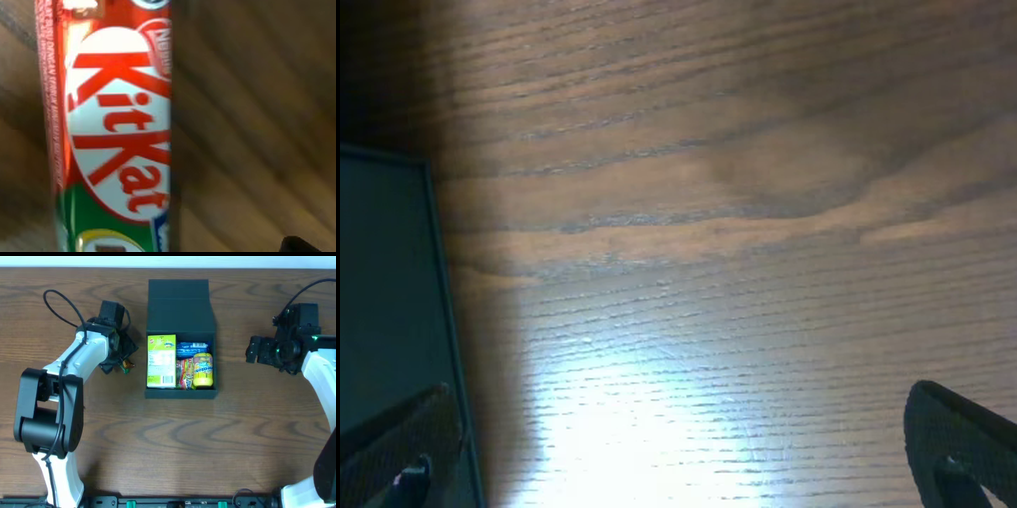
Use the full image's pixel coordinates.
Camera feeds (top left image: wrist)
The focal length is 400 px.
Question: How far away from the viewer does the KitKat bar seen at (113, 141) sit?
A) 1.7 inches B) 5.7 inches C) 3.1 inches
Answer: C

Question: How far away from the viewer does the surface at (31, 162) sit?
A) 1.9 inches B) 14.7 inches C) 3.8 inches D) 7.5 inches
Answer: C

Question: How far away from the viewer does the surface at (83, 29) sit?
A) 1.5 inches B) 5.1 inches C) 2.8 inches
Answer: C

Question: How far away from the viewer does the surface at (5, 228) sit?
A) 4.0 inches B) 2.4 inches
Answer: A

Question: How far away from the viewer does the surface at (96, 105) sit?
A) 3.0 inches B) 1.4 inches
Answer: A

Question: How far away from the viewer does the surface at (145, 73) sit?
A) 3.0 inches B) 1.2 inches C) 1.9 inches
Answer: A

